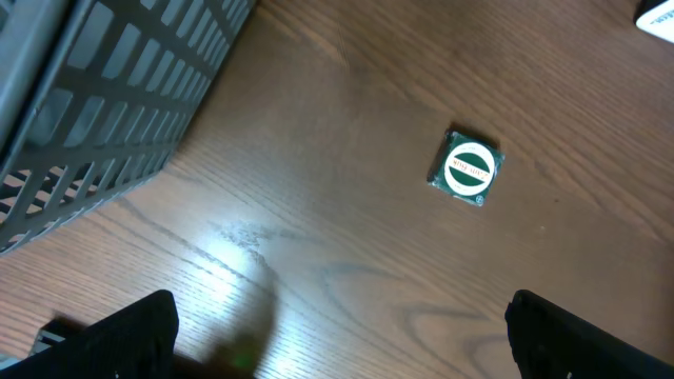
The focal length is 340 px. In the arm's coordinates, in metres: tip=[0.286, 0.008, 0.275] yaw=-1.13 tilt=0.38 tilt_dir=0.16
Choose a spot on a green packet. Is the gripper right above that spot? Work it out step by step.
Green packet: pixel (464, 172)
Spot straight below the gripper: (309, 197)
Offset right in the picture ≈ 0.163 m
Offset up in the picture ≈ 0.030 m
Picture right, in the arm's axes = (cos(yaw), sin(yaw)) = (cos(-1.13), sin(-1.13)) = (0.427, -0.904)
Picture up, in the arm's axes = (-sin(yaw), cos(yaw)) = (0.904, 0.427)
Move = offset right × picture right + offset up × picture up = 0.163 × (0.427, -0.904) + 0.030 × (0.904, 0.427) = (0.097, -0.135) m
New position = tip + move = (0.286, 0.008) + (0.097, -0.135) = (0.383, -0.127) m
Distance to move = √(0.097² + (-0.135)²) = 0.166 m
Lined up (within 0.02 m)? 0.166 ≥ 0.02, so no
